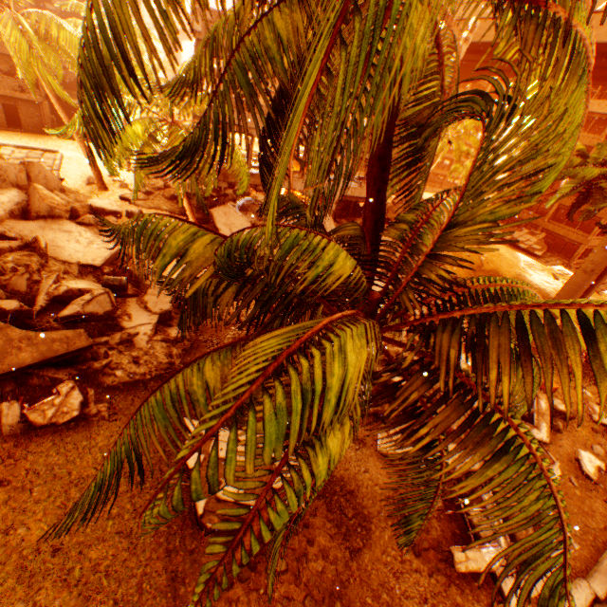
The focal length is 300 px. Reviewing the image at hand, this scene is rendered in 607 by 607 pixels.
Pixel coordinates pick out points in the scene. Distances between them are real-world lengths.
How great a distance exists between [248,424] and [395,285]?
227 cm

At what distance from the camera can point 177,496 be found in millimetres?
1143

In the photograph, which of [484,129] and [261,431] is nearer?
[261,431]

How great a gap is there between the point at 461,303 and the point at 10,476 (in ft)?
31.7

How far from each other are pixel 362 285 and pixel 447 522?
9799 millimetres

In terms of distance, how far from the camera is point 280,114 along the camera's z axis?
4.16 meters

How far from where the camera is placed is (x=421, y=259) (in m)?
2.38

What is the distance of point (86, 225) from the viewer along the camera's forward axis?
604 inches

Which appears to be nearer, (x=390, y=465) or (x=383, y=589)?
(x=383, y=589)

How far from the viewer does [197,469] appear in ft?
3.60

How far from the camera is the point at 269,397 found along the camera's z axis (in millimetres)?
1144

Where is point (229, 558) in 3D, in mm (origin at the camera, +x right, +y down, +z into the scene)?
(-1638, 5674, 6762)

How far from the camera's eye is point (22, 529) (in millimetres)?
6031

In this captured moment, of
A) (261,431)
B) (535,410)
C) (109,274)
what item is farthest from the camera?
(109,274)

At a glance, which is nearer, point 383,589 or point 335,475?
point 383,589

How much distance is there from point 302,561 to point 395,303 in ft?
24.7

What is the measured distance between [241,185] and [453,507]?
13015 millimetres

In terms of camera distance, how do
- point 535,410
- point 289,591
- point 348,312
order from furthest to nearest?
point 535,410 > point 289,591 > point 348,312

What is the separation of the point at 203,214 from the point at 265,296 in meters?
17.9

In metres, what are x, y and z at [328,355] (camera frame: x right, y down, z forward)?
(0.11, 0.22, 1.32)

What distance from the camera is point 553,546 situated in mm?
1852

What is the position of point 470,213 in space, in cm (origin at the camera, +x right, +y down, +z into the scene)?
(108, -58, 196)

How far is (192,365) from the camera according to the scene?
2.36m
